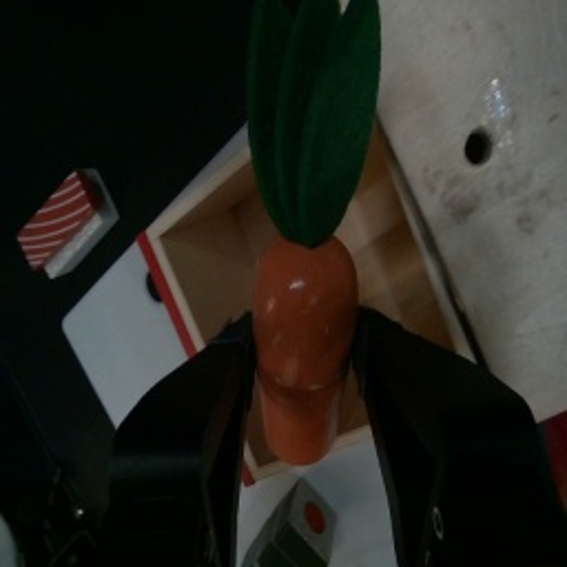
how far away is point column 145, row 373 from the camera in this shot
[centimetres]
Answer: 28.1 cm
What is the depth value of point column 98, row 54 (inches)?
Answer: 9.9 in
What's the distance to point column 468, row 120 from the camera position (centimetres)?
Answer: 13.7 cm
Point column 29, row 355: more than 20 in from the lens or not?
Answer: nope
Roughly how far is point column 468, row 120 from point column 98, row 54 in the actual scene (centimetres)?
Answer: 25.1 cm
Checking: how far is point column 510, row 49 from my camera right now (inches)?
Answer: 5.1 in
